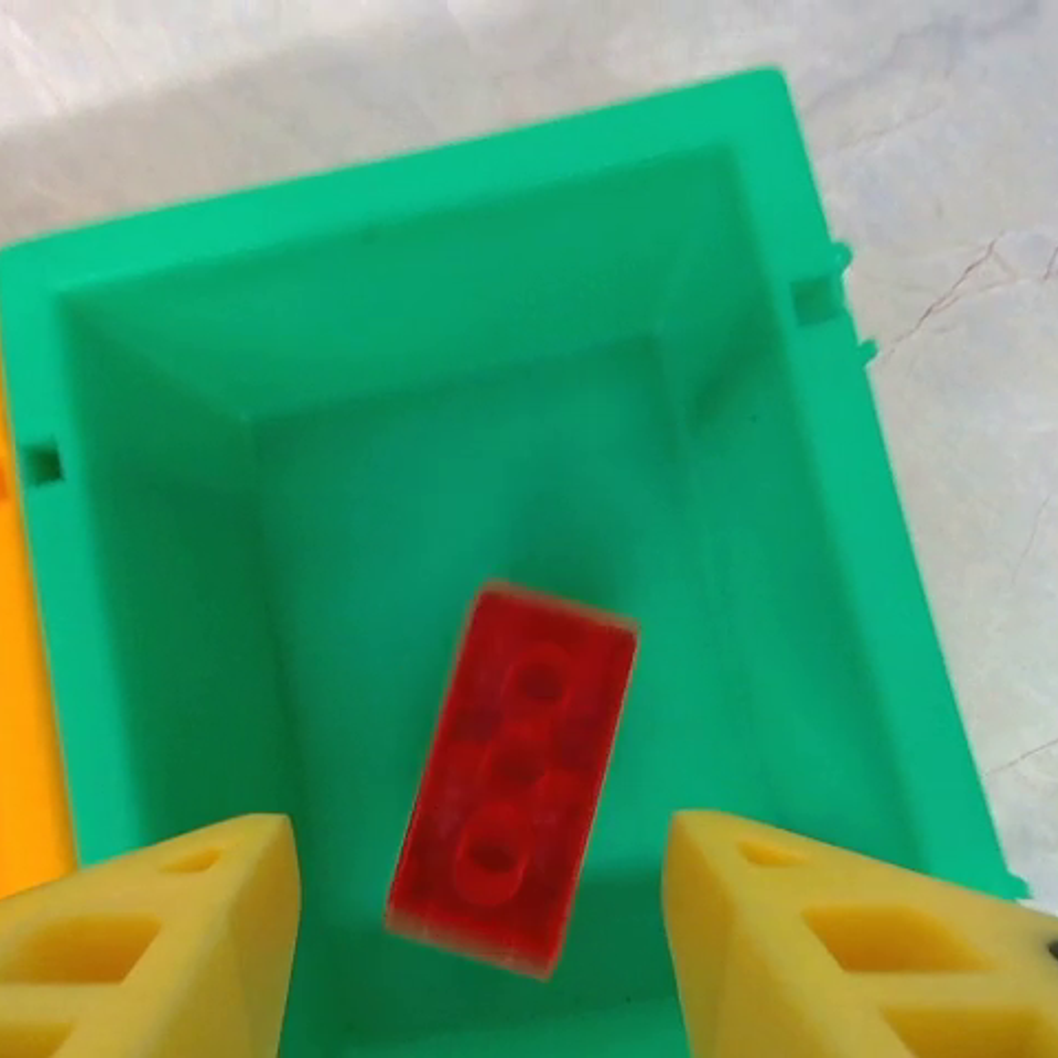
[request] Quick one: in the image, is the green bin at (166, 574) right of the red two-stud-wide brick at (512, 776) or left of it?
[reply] Left
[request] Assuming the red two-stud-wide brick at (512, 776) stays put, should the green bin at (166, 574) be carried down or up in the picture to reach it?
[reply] Down
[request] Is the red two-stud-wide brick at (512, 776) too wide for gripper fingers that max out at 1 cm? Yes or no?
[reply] Yes
